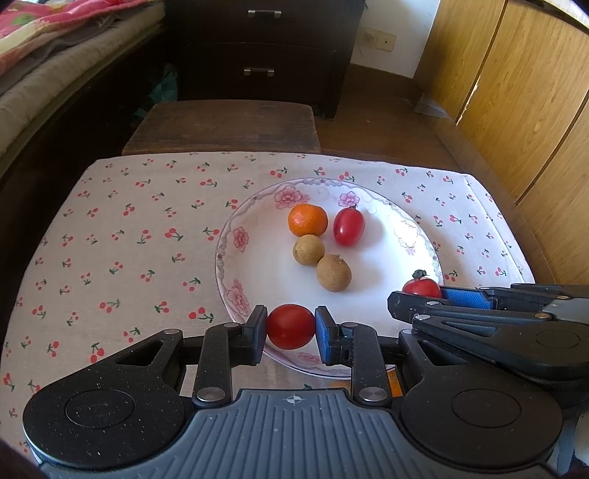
Does the spot at <523, 278> fall at a range of less than 180 millimetres from the camera? True or false? False.
depth from camera for the spot at <85, 212> Around 238 millimetres.
I want to know how far the spot at <467, 77> is from the camera. Around 697 millimetres.
Camera-wise, the spot at <162, 361> or the spot at <139, 72>, which is closer? The spot at <162, 361>.
